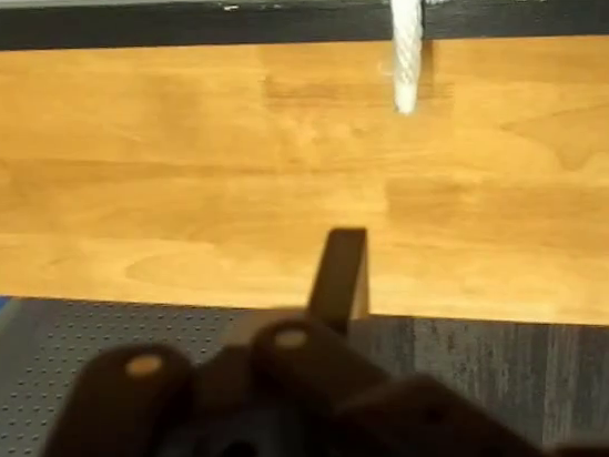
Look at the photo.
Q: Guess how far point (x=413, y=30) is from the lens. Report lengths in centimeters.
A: Approximately 44.8 centimeters.
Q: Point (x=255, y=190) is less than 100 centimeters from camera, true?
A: yep
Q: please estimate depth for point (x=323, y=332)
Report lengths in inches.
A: The depth is 4.6 inches.
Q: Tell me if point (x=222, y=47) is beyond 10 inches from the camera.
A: yep
